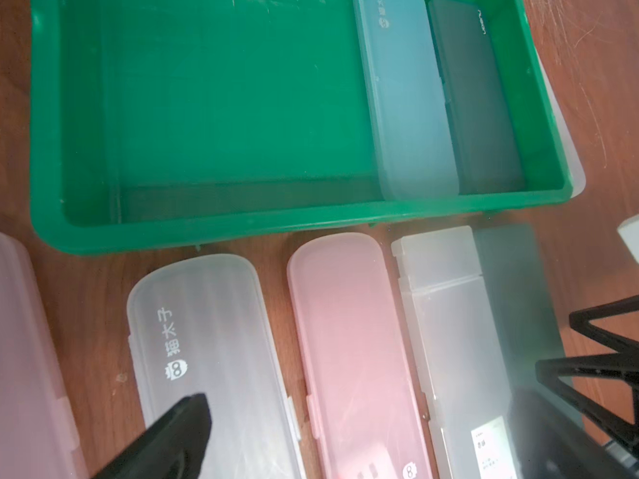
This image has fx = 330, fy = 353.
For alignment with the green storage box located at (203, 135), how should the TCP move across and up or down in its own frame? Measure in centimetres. Left 11cm, up 3cm.
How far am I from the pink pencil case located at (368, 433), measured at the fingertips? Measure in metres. 0.15m.
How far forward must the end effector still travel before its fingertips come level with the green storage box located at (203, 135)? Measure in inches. 7in.
